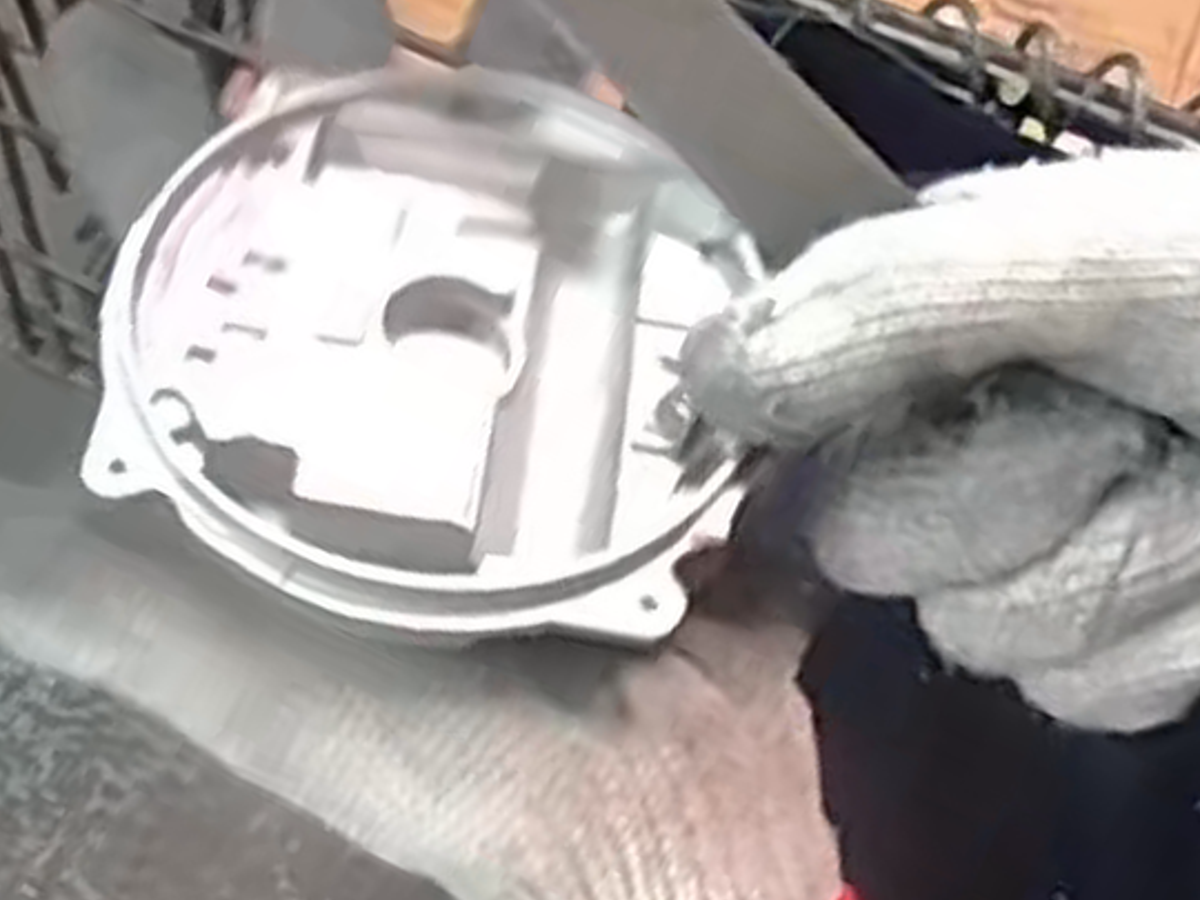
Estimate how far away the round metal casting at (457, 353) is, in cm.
29.6
